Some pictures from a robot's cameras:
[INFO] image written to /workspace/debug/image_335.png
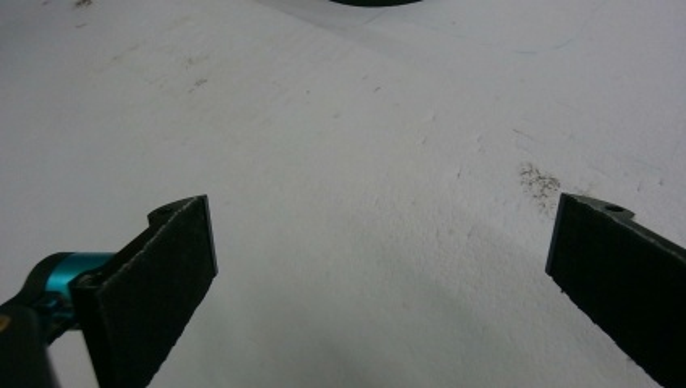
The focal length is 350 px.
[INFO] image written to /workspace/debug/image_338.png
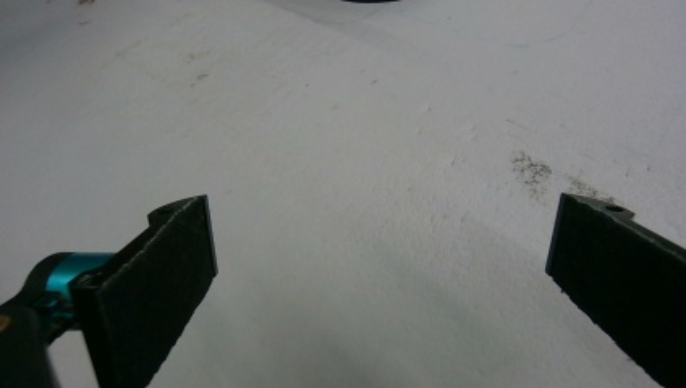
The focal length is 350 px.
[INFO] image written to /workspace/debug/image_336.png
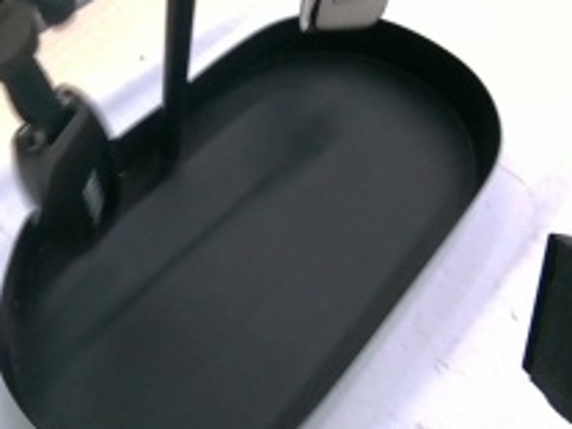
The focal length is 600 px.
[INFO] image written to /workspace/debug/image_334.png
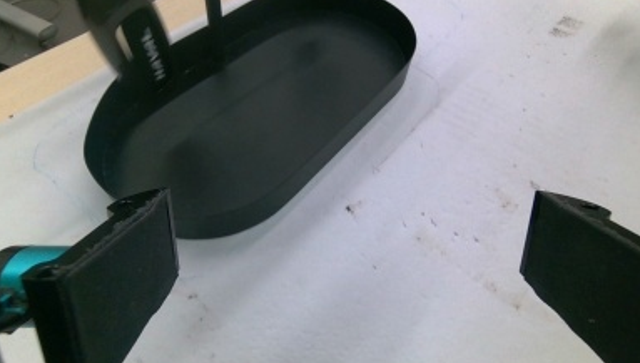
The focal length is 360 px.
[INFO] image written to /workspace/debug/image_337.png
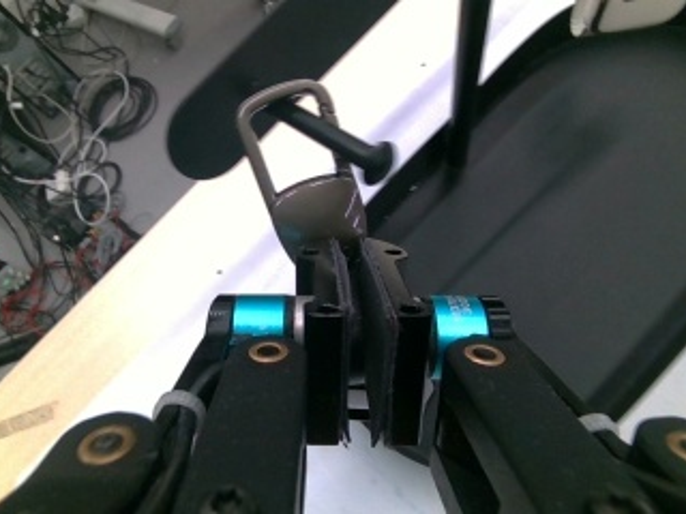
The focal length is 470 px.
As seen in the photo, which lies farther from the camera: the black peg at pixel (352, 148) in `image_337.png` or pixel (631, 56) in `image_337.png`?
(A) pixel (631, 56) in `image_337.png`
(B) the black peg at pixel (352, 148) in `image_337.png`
A
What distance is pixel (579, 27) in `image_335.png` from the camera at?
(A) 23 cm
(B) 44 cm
A
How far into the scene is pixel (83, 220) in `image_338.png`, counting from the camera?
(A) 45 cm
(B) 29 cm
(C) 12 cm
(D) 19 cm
D
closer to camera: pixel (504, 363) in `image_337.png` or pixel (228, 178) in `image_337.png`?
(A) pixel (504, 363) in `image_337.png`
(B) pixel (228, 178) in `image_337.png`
A
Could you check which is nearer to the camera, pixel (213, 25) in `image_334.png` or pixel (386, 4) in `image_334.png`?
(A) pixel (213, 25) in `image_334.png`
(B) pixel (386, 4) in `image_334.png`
A
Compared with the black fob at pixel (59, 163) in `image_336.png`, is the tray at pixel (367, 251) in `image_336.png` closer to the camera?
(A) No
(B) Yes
A
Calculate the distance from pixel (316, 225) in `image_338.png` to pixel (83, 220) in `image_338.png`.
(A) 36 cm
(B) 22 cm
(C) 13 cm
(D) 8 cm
C
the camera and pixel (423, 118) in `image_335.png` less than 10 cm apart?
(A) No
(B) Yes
A
